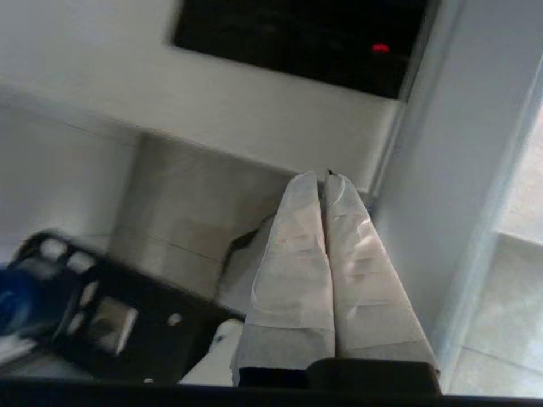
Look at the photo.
**Question:** dist the black cooktop at 304,34 to the point at 136,250? I need it in millimeters. Say it as you would aloud.
**Answer:** One thousand seventy-two millimetres.

**Question:** What's the depth of the black cooktop at 304,34 in this frame? I need it in millimeters. Say it as you would aloud.
**Answer:** Three hundred ninety-seven millimetres.

**Question:** Can you tell if the point at 182,65 is closer to the camera than the point at 197,256? (Y/N)
**Answer:** Y.

